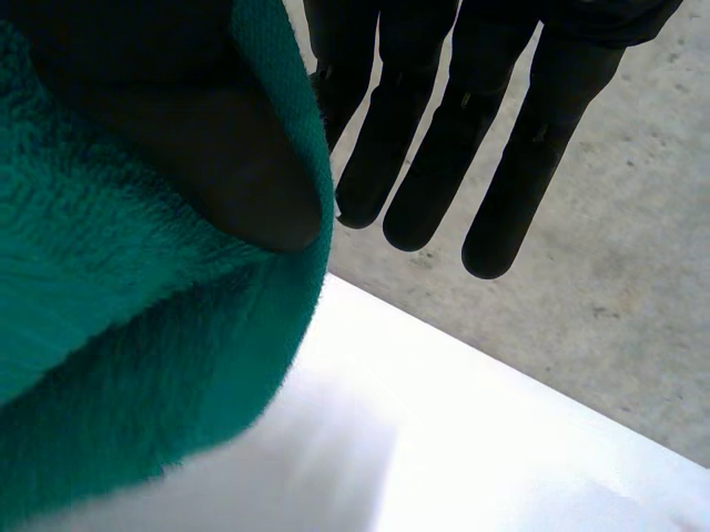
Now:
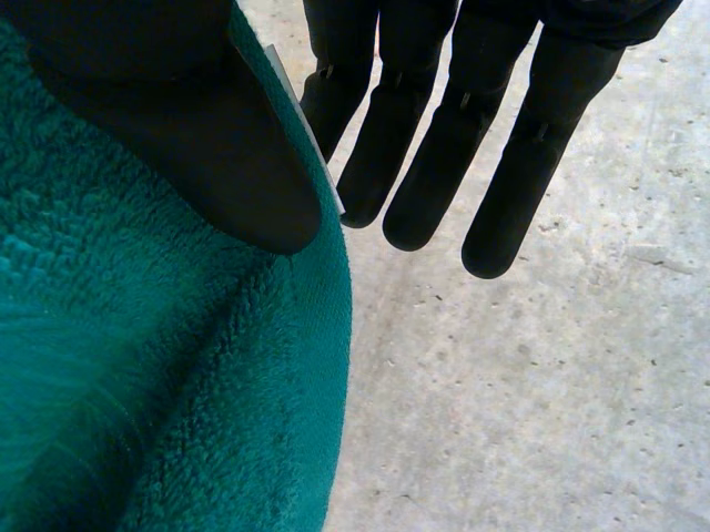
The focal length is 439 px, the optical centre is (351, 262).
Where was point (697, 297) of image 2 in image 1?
out of view
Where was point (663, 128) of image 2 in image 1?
out of view
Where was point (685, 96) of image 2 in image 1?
out of view
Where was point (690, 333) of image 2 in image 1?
out of view
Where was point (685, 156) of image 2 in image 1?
out of view
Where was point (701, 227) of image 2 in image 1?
out of view
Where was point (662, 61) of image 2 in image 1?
out of view
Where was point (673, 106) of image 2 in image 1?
out of view
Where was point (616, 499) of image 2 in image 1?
[634, 143]
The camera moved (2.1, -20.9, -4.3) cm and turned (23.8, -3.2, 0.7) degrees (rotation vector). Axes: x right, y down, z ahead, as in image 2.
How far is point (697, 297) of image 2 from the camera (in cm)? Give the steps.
In image 1: out of view, so can't triangulate
Depth ~ 51.3 cm
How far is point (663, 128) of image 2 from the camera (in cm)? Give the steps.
In image 1: out of view, so can't triangulate
Depth ~ 56.5 cm
